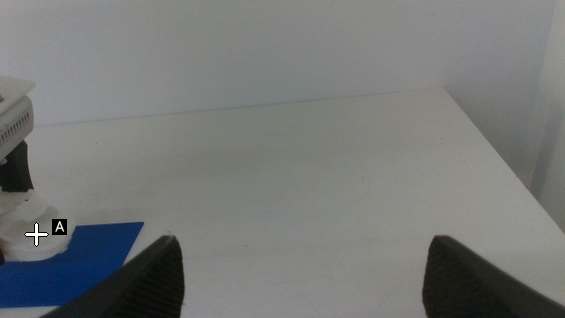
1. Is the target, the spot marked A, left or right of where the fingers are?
Left, as far as I can tell.
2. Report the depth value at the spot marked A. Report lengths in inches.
About 13.4 inches from the camera.
